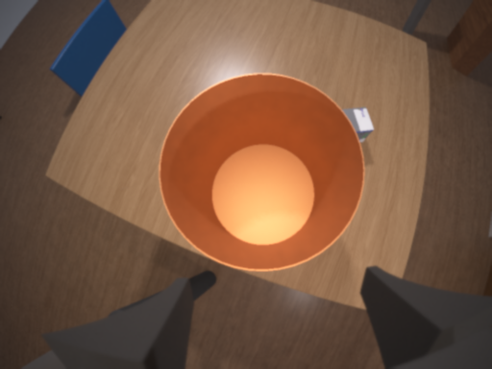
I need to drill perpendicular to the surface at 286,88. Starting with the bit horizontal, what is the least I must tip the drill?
6°

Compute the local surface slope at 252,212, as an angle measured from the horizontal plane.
0°

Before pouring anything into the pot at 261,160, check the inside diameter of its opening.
10 inches

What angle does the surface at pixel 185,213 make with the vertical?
7°

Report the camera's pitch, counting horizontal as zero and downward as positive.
76°

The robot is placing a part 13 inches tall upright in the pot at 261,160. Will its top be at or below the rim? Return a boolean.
false

